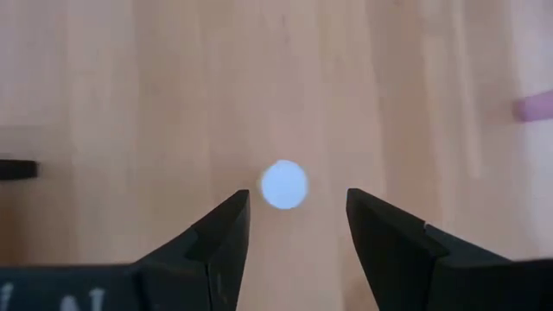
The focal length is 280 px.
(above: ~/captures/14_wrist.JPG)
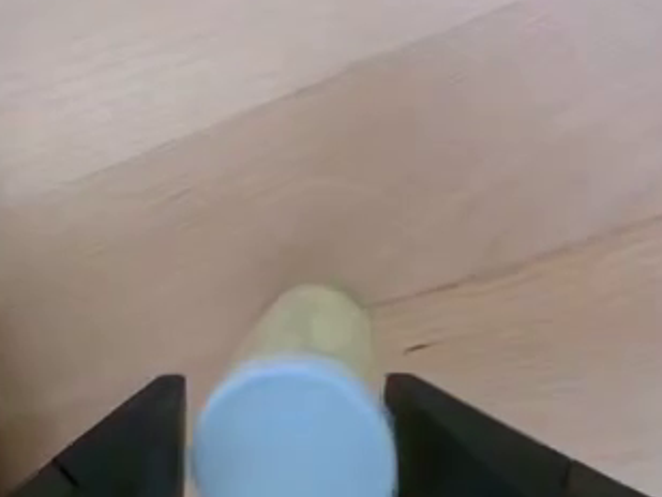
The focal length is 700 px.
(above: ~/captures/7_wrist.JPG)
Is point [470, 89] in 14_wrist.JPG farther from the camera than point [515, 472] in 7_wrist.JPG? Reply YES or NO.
YES.
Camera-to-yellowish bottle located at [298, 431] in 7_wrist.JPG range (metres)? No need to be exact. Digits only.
0.09
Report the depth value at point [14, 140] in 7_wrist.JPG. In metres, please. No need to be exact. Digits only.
0.14
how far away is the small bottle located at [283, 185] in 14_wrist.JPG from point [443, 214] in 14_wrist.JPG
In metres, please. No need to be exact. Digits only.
0.17
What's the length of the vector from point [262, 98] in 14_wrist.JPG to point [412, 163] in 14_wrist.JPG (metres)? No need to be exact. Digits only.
0.14
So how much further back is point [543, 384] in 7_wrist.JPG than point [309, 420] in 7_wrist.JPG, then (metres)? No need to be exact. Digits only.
0.06
